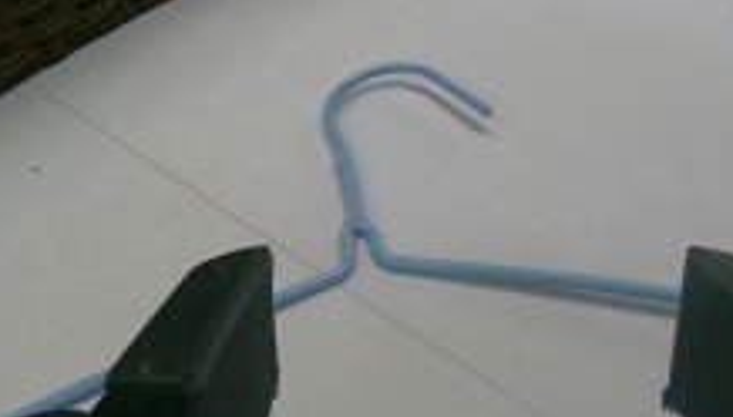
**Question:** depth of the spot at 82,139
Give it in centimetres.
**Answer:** 29.8

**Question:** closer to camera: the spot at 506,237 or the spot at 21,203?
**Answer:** spot at 506,237

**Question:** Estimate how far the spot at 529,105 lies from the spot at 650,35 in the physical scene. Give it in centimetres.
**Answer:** 6.8

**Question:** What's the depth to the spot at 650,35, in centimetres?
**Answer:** 29.9

